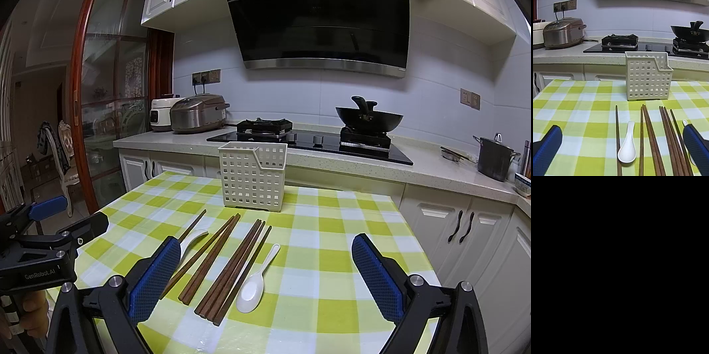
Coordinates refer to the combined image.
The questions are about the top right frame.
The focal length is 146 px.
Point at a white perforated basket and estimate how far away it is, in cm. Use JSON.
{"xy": [647, 76], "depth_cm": 44.2}
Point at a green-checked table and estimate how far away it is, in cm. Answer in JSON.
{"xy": [576, 118], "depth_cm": 38.6}
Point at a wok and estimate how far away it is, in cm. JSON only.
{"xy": [692, 32], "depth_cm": 72.0}
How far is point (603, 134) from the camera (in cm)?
33.3
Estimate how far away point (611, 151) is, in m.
0.282
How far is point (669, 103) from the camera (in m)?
0.462
